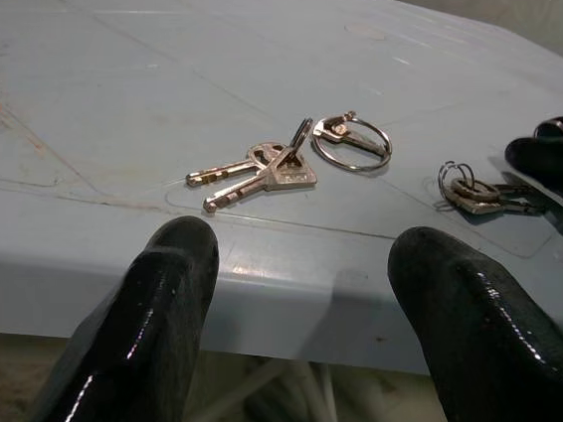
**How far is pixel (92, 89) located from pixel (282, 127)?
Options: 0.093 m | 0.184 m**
0.093 m

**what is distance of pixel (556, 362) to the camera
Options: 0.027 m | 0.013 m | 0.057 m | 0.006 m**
0.057 m

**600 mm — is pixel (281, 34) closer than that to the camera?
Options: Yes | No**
Yes

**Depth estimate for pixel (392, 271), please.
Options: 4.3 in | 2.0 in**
4.3 in

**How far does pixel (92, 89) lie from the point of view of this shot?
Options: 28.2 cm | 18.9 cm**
18.9 cm

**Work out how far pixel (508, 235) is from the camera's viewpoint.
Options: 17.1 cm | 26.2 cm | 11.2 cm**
17.1 cm

